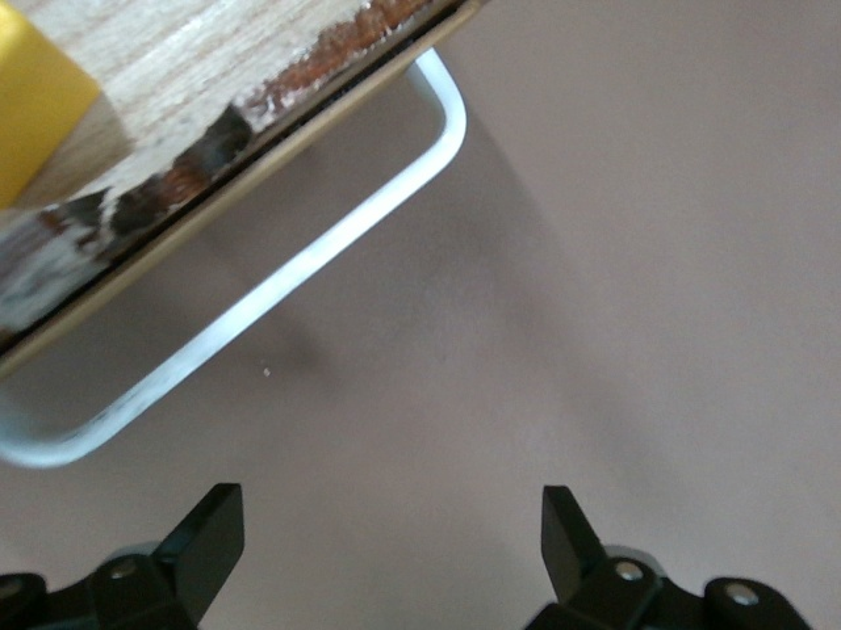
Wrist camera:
What is the current distance between the fingertips and the yellow block?
(A) 6.1 in (B) 20.7 in (C) 11.2 in (D) 38.4 in

(A)

